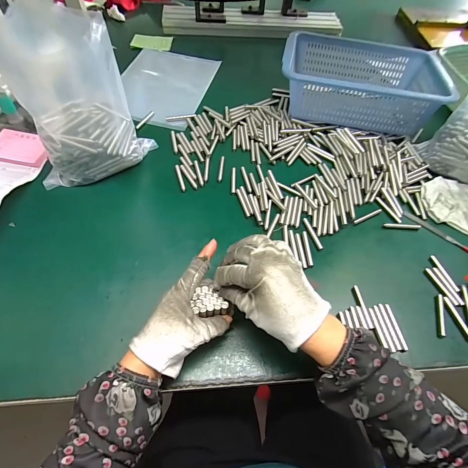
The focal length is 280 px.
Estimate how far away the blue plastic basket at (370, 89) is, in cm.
58.0
